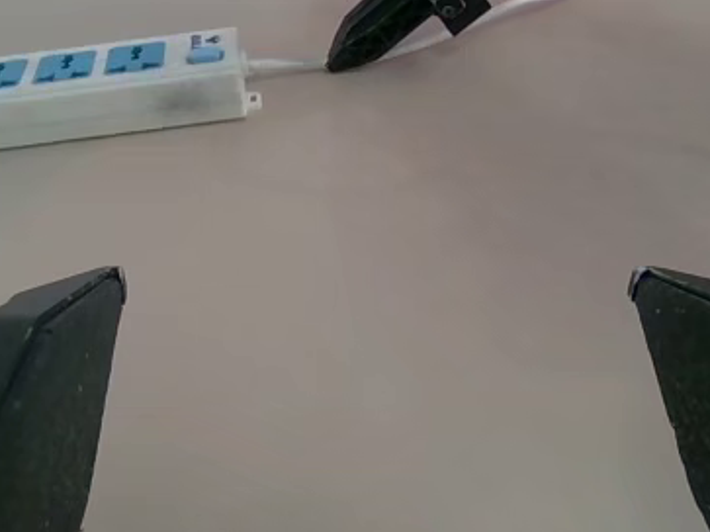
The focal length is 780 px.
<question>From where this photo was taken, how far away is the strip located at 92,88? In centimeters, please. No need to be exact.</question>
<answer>That's 42 cm.</answer>
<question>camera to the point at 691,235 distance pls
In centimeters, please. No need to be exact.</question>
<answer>The point at 691,235 sits about 35 cm away.</answer>
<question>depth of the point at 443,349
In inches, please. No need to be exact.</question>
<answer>Depth: 12 in.</answer>
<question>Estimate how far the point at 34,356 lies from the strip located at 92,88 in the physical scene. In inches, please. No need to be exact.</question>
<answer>Somewhere around 15 in.</answer>
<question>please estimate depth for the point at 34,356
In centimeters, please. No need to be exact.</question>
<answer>Looks like 7 cm.</answer>
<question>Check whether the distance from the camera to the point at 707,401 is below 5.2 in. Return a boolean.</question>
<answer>True</answer>
